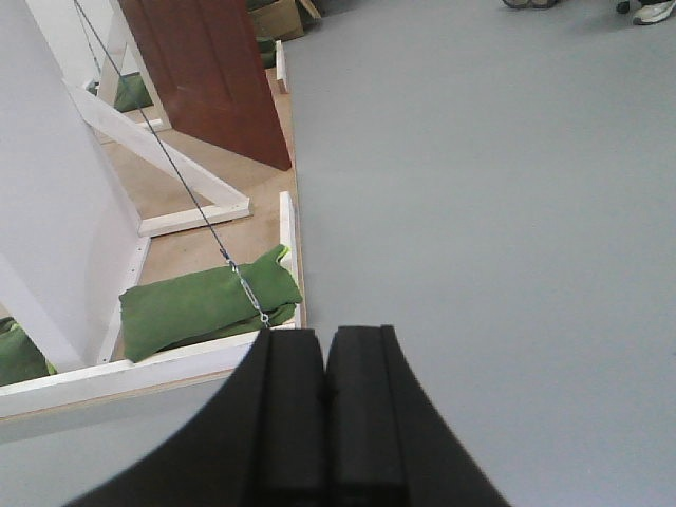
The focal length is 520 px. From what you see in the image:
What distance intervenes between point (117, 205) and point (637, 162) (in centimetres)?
164.3

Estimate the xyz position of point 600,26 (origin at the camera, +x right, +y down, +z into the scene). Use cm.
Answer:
(129.4, -96.3, 248.7)

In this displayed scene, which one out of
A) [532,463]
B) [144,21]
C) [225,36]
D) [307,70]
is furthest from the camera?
[307,70]

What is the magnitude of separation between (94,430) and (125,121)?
0.904 m

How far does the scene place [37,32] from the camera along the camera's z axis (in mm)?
1458

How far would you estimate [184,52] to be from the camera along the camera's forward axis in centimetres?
207.5

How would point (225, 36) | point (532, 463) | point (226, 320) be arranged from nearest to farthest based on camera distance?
point (532, 463), point (226, 320), point (225, 36)

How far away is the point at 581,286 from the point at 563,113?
2.980 ft

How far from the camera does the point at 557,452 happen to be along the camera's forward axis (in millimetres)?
977

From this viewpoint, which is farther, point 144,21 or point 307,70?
point 307,70

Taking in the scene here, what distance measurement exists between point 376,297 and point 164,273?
705mm

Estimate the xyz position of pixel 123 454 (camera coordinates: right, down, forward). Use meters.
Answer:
(-0.453, 0.501, 1.178)

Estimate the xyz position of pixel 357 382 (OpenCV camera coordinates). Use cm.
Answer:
(0.7, 3.4, 11.6)

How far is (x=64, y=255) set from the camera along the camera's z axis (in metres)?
1.335

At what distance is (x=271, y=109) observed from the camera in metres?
1.871

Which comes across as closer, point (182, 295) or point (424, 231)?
point (182, 295)

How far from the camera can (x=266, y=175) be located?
2031 mm

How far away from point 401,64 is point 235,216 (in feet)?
4.495

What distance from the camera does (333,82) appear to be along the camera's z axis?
8.800 ft

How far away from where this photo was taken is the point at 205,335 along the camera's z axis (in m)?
1.280

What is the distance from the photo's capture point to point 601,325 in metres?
1.171

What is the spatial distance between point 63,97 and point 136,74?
173.4 cm

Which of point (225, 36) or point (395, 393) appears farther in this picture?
point (225, 36)
